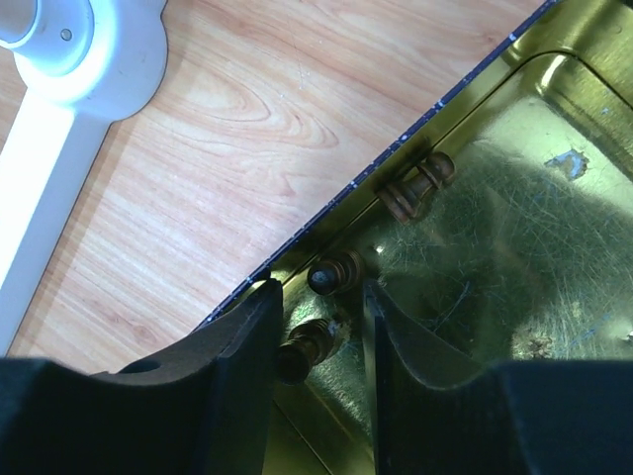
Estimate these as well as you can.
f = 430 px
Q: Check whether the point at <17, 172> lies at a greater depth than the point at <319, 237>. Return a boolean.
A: True
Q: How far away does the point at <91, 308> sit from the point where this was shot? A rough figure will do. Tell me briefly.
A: 0.21 m or so.
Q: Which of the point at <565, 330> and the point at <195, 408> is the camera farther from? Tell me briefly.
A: Farther: the point at <565, 330>
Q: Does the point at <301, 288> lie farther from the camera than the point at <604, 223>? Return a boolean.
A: True
